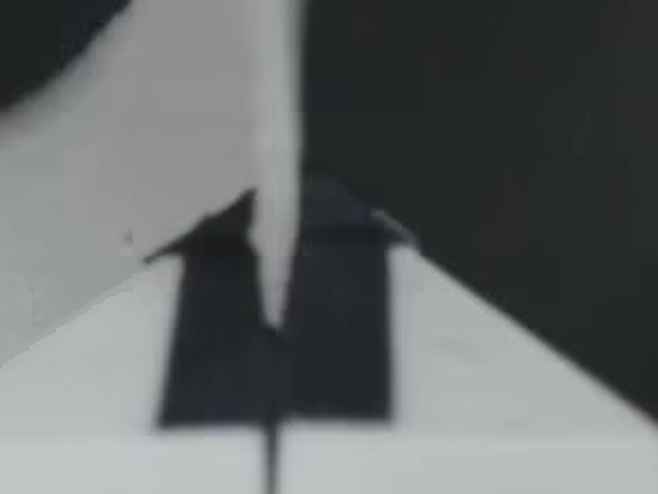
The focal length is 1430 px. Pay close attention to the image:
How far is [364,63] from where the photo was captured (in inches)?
14.83

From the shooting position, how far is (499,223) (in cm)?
38.6

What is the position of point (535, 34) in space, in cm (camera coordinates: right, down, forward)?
(6.0, -6.2, 41.7)

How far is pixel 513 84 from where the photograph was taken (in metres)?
0.41

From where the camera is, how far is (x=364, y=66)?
376 mm

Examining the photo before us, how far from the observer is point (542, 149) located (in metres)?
0.40

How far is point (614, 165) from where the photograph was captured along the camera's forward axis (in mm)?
417

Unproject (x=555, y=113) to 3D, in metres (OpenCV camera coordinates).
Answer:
(0.065, -0.038, 0.411)

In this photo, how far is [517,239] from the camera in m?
0.39

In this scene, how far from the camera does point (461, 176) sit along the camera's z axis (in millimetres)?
384

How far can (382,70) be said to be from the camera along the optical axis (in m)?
0.38

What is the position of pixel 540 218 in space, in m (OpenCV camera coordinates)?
(0.058, -0.008, 0.395)
